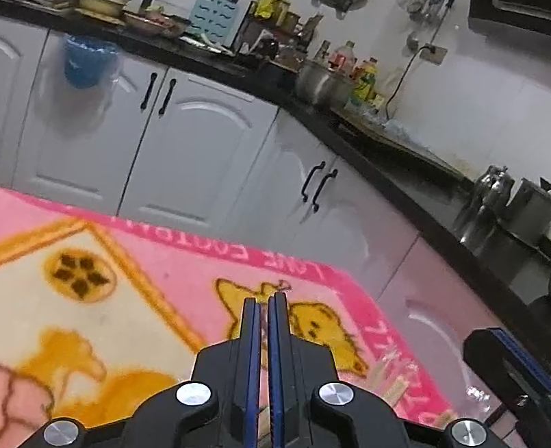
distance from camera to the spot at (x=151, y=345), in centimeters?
41.3
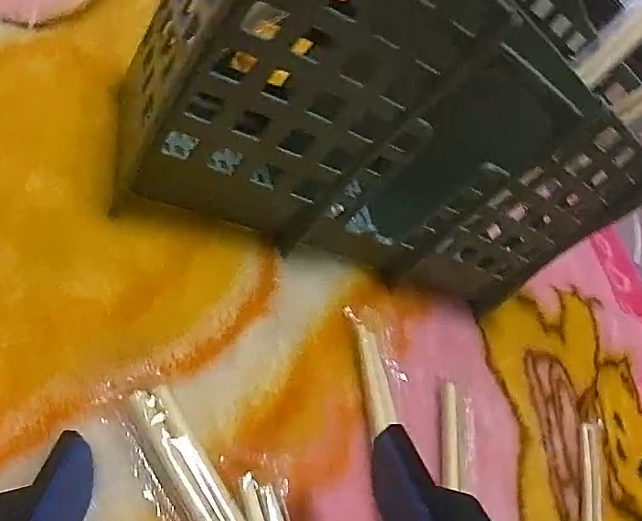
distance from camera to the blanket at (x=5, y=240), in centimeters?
12.4
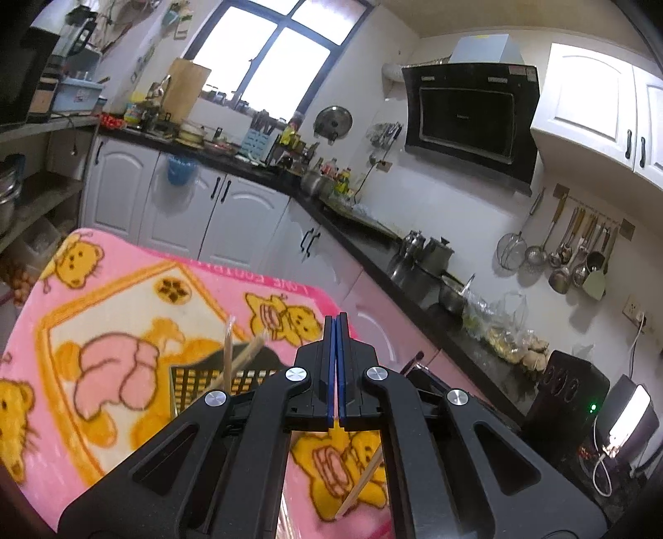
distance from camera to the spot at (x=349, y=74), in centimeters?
170.8
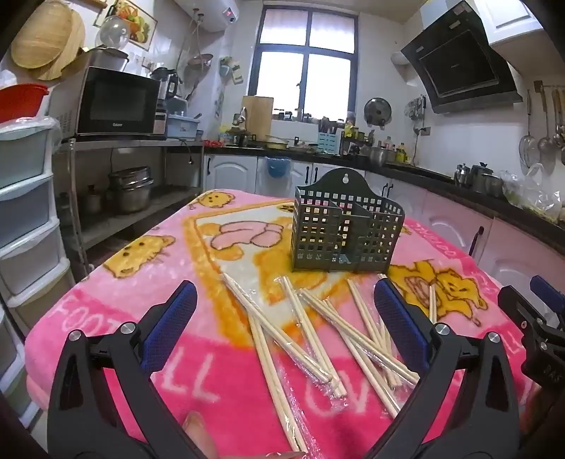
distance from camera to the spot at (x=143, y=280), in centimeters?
25.2
